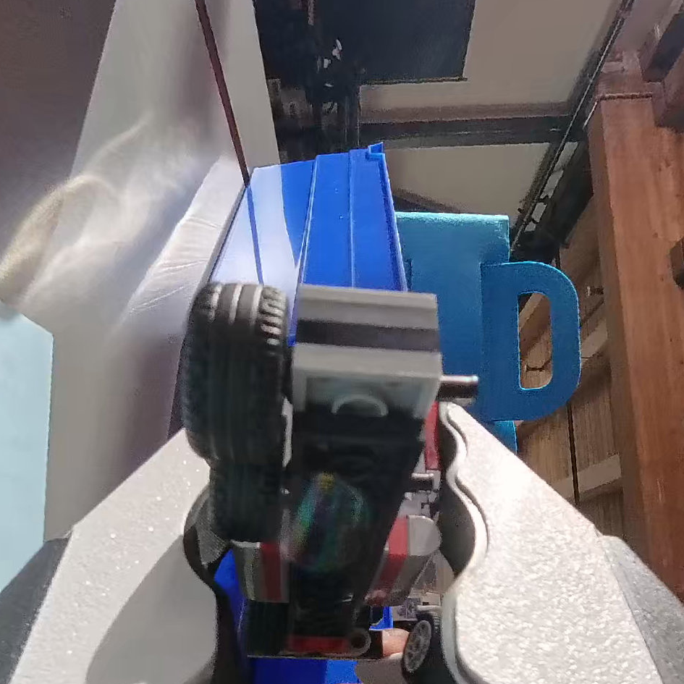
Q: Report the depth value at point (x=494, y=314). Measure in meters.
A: approximately 0.683 m
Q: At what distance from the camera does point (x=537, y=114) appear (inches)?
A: approximately 217.9 in
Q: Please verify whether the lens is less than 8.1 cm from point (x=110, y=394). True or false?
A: false
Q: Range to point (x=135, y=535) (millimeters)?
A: approximately 88 mm
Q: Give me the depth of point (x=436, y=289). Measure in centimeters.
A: approximately 69.3 cm
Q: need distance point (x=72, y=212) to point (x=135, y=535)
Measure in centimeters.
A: approximately 11.5 cm
